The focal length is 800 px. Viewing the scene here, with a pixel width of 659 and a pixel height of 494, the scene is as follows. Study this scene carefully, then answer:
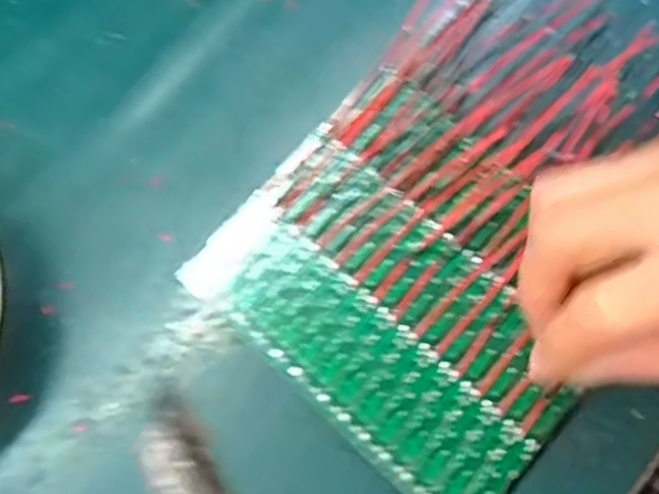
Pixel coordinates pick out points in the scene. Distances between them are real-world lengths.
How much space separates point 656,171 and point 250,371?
0.602ft

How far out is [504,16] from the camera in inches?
14.19

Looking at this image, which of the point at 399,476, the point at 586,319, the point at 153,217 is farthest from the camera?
the point at 153,217

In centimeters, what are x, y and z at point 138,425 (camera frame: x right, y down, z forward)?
(-7.4, 6.9, 34.1)

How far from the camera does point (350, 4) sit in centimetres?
36.9

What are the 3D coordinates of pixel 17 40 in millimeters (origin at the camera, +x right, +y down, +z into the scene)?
(-144, -97, 380)

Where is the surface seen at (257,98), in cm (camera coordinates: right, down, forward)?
(-3.2, -6.8, 36.4)

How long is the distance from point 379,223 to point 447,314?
0.046 metres

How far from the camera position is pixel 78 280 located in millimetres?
356

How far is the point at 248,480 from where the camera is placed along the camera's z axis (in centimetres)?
33.9

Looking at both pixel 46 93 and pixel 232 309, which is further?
pixel 46 93

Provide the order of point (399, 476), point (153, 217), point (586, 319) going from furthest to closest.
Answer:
point (153, 217), point (399, 476), point (586, 319)

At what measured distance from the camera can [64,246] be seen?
35.8 centimetres

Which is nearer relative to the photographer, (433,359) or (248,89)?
(433,359)

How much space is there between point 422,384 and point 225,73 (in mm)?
164

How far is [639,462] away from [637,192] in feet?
0.431

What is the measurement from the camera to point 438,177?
1.104 feet

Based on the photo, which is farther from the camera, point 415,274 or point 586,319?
point 415,274

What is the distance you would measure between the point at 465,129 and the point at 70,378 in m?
0.192

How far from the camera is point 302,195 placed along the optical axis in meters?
0.340

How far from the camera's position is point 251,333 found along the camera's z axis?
13.06 inches

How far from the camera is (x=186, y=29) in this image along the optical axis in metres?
0.373

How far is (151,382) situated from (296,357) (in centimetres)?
6.2
